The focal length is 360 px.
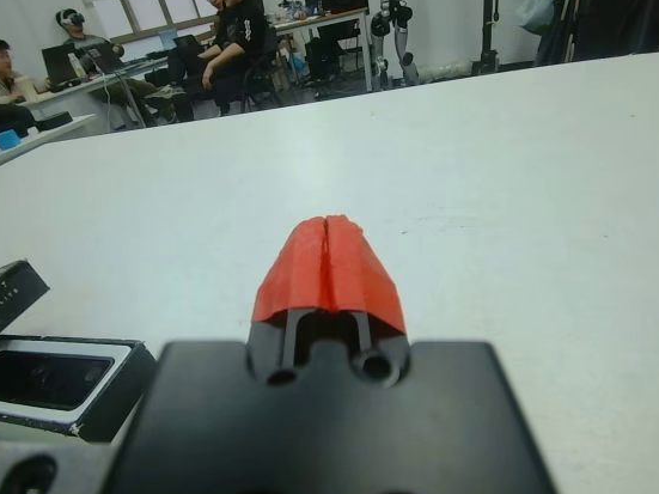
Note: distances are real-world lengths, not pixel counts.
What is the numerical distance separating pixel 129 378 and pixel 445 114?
0.451 m

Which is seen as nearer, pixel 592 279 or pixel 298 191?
pixel 592 279

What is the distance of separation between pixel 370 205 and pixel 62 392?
231 millimetres

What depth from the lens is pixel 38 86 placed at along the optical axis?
2.265m

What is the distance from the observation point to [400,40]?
8.781 ft

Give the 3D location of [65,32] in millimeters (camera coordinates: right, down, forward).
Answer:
(-2384, -1931, 3189)

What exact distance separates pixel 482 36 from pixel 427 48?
1.615 feet

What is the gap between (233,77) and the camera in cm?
259.0

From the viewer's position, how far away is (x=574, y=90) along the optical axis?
0.447 metres

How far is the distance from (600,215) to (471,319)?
125 millimetres

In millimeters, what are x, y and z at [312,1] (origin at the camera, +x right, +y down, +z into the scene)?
(-138, -1997, 2963)

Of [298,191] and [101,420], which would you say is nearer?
[101,420]

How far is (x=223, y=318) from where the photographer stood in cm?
21.1

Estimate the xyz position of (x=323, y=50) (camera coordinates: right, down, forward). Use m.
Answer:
(-0.057, -1.822, 3.375)

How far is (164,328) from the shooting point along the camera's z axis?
0.214 metres

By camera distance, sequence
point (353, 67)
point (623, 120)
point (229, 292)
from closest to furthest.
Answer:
1. point (229, 292)
2. point (623, 120)
3. point (353, 67)

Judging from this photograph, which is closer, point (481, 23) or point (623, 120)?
point (623, 120)

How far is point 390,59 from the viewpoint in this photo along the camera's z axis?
9.491 feet

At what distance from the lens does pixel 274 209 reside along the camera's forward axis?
325 mm

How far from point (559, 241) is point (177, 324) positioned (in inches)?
9.23

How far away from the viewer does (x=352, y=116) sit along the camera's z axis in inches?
21.31

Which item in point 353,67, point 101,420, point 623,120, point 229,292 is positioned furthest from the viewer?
point 353,67

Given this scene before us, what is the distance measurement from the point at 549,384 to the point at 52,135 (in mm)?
1281
